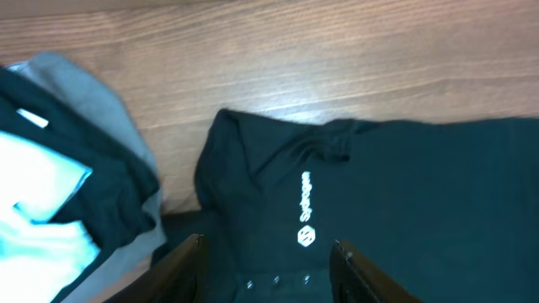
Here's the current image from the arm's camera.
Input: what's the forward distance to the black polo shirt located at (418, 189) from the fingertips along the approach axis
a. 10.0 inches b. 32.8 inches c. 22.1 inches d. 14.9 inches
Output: a
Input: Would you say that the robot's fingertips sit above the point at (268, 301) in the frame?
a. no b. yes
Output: b
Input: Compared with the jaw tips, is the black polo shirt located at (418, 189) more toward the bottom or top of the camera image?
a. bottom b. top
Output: b
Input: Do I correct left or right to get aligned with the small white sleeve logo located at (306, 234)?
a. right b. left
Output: a
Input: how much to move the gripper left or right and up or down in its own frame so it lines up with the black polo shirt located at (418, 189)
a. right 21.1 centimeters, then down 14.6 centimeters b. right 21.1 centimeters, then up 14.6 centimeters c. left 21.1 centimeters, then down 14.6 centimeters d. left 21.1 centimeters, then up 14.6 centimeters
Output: a
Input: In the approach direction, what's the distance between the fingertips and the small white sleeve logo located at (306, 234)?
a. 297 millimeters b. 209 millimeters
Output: b
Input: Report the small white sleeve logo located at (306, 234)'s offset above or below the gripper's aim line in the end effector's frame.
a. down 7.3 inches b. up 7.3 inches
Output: a
